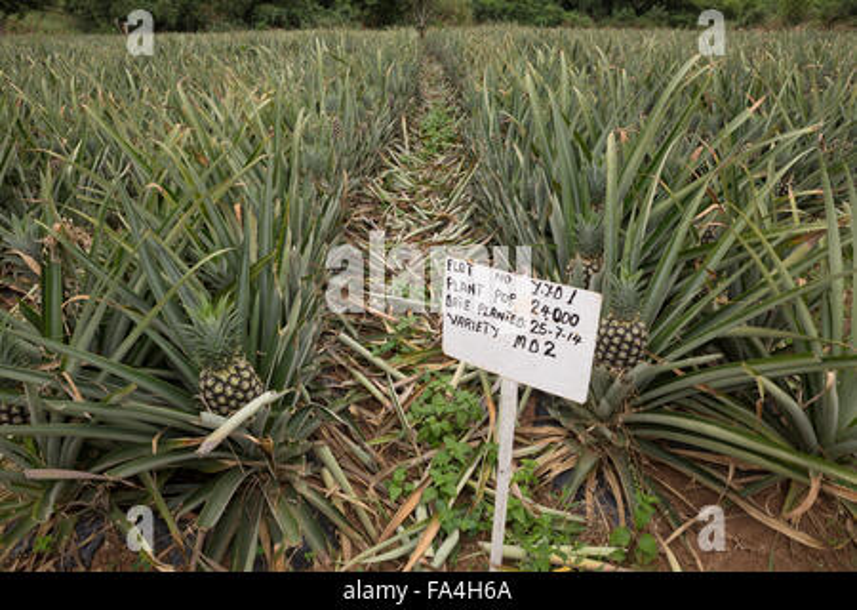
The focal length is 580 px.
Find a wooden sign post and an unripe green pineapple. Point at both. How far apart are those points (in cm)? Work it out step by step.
Wooden sign post: at (518, 345), depth ≈ 111.7 cm
Unripe green pineapple: at (221, 361), depth ≈ 119.0 cm
Offset across the image ≈ 59.6 cm
Depth offset = 119.0 − 111.7 = 7.3 cm
Straight-line distance = √(offset across the image² + depth offset²) = √(59.6² + 7.3²) = 60.0 cm
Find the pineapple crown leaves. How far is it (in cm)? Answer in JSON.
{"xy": [212, 334], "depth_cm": 112.1}
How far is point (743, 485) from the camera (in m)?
1.347
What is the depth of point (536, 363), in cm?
110.6
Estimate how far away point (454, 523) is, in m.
1.348
